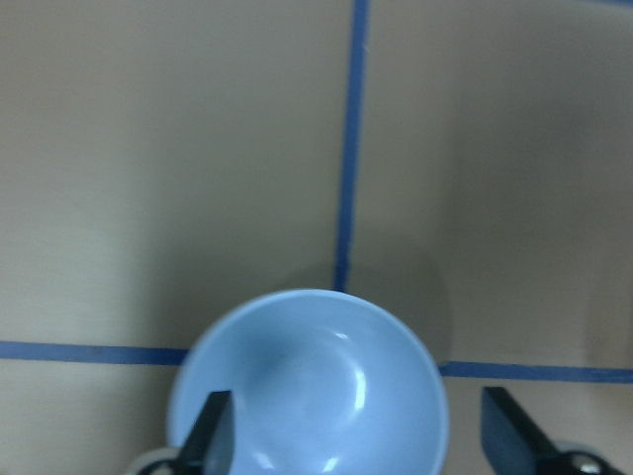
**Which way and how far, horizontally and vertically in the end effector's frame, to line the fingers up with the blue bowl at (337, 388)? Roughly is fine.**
It's 2 mm to the left and 45 mm down in the gripper's frame.

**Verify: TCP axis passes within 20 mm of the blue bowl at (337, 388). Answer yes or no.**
No

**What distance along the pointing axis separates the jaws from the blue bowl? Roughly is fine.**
Roughly 112 mm ahead of the tips.

